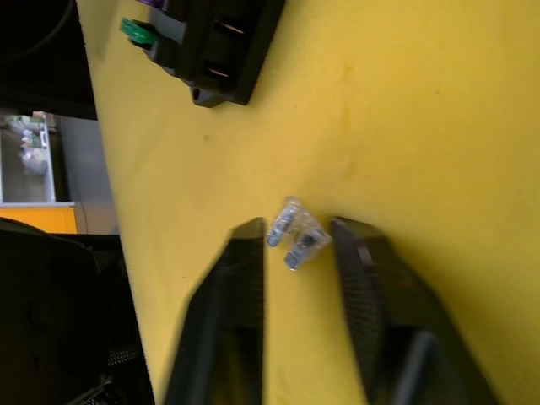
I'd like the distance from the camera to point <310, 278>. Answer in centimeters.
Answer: 10.5 cm
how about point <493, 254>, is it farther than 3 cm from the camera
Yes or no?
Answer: yes
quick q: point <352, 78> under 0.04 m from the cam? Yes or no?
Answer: no
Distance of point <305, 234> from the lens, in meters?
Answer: 0.099 m
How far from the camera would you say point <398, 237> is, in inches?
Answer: 3.4 in
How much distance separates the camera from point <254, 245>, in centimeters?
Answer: 8.0 cm
